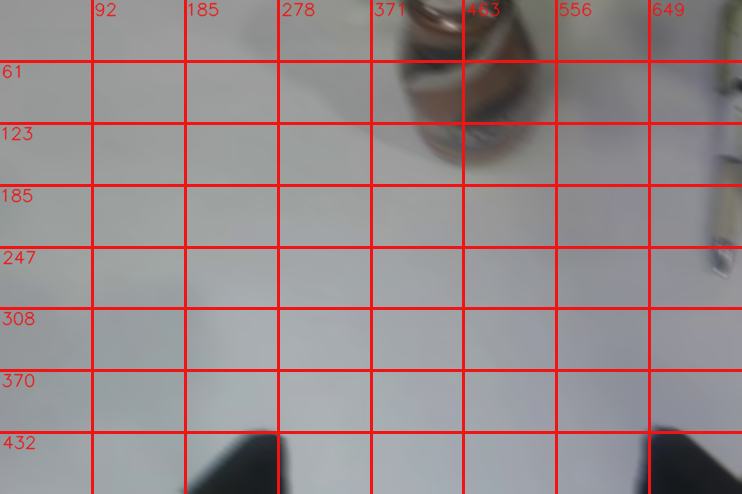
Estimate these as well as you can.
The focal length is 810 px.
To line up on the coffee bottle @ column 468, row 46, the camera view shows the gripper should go up.
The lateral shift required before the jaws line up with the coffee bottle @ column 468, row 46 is 0.004 metres to the right.
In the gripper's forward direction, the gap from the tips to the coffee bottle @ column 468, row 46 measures 0.191 metres.
